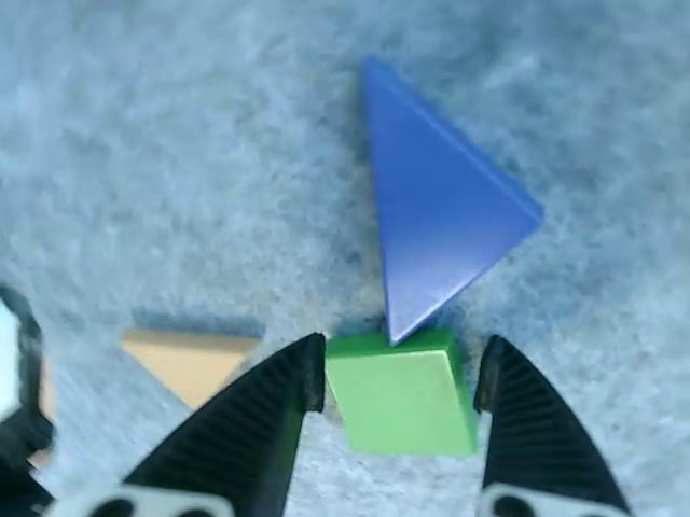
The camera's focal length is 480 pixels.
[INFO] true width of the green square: 3.5 cm
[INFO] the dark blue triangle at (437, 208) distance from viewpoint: 10.2 cm
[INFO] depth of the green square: 12.4 cm
